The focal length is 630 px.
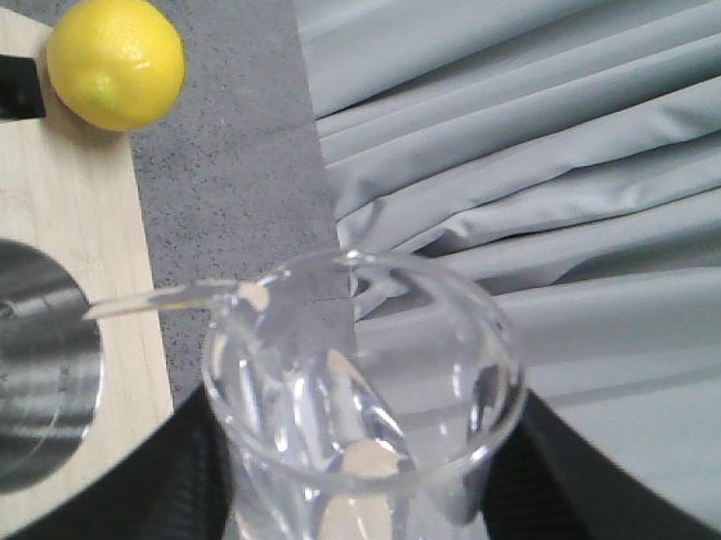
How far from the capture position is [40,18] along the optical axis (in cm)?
35.9

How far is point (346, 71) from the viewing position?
0.70 m

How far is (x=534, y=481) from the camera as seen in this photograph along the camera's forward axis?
87mm

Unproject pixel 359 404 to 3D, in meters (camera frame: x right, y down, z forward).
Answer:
(0.000, 0.027, 0.127)

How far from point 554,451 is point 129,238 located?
32.1 cm

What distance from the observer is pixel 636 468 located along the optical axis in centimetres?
60.4

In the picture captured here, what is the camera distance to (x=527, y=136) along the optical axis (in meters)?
0.63

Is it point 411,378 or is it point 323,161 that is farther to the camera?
point 323,161

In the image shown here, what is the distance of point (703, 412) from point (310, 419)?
59.5 cm

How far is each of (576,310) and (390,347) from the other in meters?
0.52

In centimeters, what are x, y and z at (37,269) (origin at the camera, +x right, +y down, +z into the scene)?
(-6.8, 0.0, 13.4)

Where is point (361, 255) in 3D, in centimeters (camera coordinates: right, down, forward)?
(0.0, -0.3, 11.2)

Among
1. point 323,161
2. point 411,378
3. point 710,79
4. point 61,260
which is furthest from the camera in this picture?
point 323,161

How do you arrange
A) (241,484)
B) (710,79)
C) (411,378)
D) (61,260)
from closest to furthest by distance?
(241,484) → (411,378) → (61,260) → (710,79)

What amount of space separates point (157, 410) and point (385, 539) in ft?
0.93

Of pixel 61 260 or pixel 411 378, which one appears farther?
pixel 61 260

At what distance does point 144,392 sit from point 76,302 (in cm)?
22.7

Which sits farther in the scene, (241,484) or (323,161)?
(323,161)

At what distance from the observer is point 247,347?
108mm

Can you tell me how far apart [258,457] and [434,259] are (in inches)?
22.37

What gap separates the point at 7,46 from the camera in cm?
31.1

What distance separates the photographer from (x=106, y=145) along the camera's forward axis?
359 millimetres

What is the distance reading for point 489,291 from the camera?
2.080 feet
